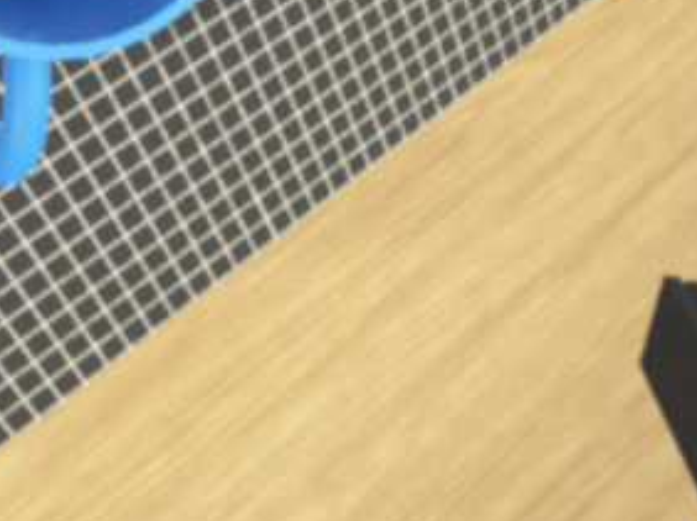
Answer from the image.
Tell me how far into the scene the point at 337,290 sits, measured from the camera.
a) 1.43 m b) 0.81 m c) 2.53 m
a
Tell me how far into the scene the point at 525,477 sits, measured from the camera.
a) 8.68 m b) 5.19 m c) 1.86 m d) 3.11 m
c
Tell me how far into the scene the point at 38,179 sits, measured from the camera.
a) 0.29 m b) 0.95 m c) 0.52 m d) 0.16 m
a
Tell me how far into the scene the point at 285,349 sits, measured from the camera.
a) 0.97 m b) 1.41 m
b
